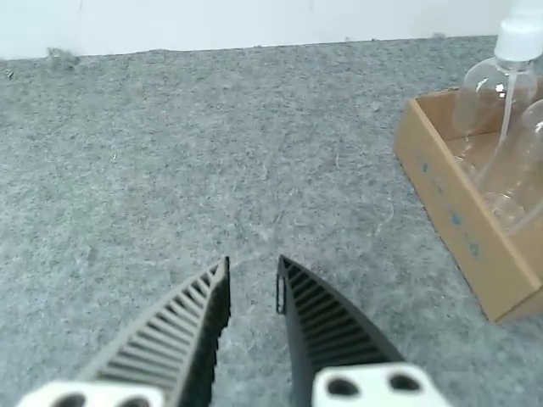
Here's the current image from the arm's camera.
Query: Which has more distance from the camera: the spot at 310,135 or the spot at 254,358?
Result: The spot at 310,135
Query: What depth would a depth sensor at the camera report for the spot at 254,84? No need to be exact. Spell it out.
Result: Thirty-six centimetres
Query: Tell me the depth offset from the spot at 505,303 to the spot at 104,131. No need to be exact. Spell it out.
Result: Twelve centimetres
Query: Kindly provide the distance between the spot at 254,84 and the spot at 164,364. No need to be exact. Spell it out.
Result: Thirty-one centimetres
